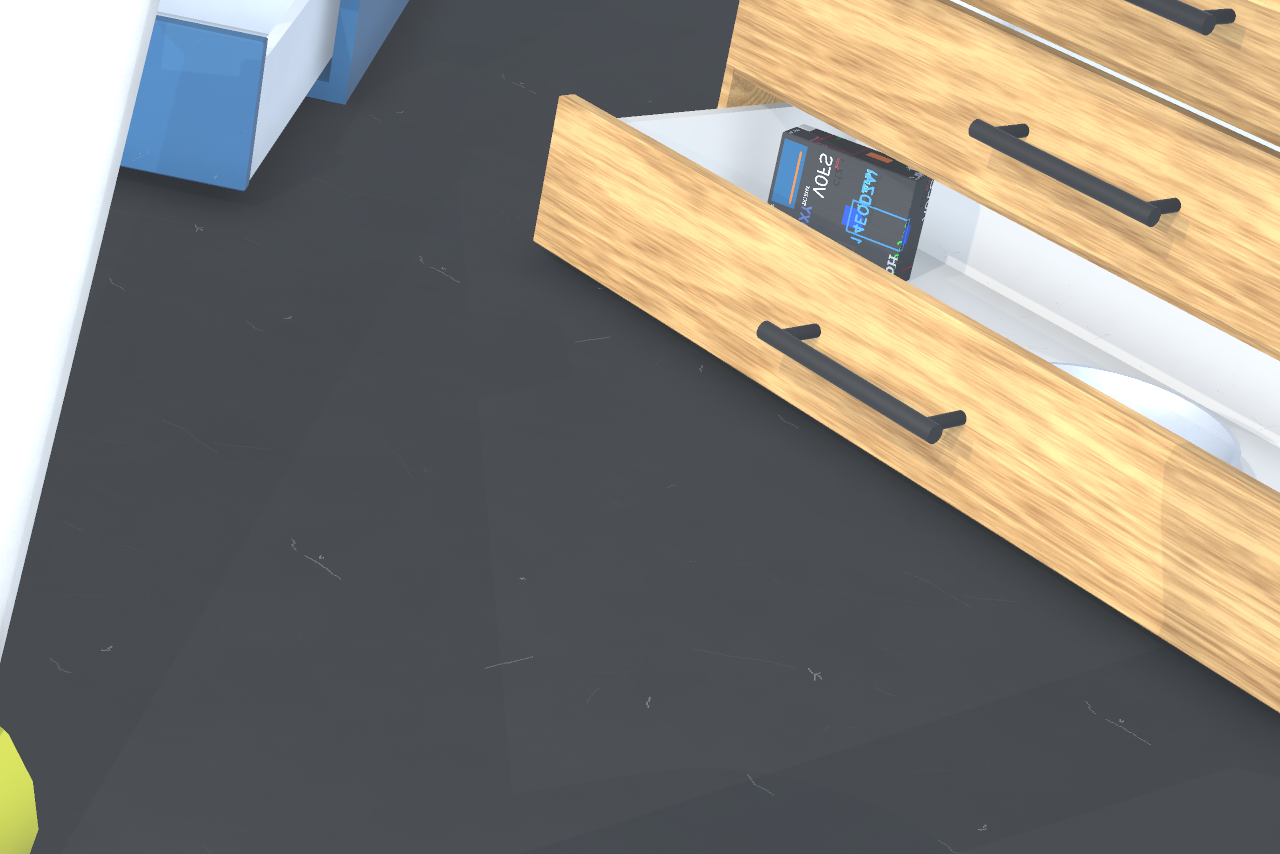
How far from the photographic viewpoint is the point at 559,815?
1078mm

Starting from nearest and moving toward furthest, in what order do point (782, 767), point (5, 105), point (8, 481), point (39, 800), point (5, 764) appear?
point (5, 105) < point (8, 481) < point (5, 764) < point (39, 800) < point (782, 767)

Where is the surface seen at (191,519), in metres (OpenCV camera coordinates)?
(-0.210, 0.043, 1.244)

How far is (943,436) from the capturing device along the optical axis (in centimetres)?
138.8

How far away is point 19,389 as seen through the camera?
2.220ft

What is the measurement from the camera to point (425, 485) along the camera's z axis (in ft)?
4.332

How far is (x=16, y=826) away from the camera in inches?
30.79

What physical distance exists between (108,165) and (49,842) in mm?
414

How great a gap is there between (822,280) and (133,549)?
42.4 cm

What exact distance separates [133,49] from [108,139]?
0.024 meters

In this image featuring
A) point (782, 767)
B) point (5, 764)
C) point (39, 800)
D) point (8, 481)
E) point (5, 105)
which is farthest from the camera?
point (782, 767)

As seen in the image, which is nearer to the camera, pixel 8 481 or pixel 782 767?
pixel 8 481

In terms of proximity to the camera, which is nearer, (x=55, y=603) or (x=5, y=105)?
(x=5, y=105)

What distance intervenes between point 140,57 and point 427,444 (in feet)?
2.354

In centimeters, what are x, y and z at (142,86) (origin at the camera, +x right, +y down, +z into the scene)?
(-29.4, -20.1, 157.1)

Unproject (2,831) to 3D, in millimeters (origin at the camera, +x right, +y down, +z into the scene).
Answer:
(-186, 118, 776)

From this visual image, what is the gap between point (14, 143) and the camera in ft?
2.094

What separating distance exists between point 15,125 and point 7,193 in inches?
0.72

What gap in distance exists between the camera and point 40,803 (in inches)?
40.13

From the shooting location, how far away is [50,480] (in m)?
1.253

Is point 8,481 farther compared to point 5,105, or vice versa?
point 8,481

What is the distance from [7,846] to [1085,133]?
0.852 meters

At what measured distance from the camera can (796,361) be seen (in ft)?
4.641
